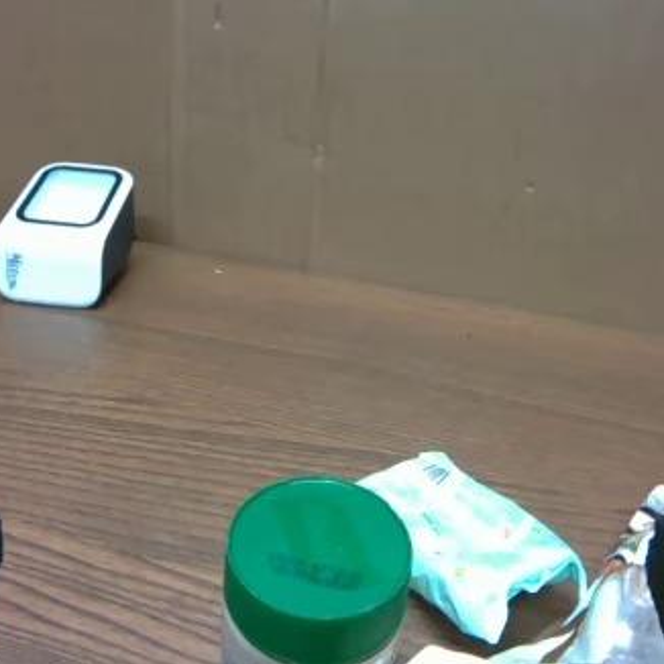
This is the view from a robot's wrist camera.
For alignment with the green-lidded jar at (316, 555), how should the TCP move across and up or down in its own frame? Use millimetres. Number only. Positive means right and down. [-7, 101]
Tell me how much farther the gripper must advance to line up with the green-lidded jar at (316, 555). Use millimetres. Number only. 95
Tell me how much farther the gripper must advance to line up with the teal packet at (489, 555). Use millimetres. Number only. 155
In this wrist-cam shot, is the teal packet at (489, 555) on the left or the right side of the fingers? right
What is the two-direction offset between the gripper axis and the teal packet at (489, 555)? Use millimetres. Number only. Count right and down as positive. [69, 163]
